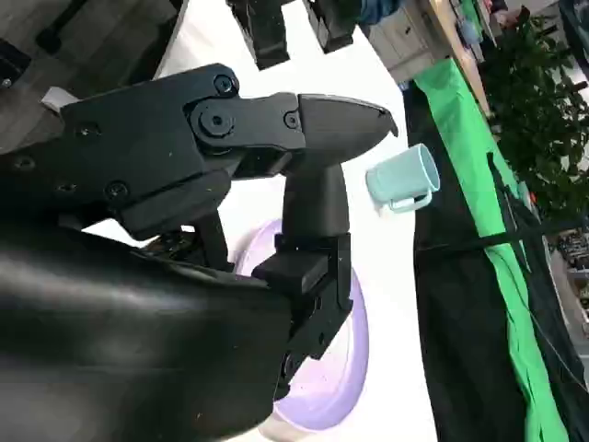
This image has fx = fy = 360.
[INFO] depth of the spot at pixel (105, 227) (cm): 23
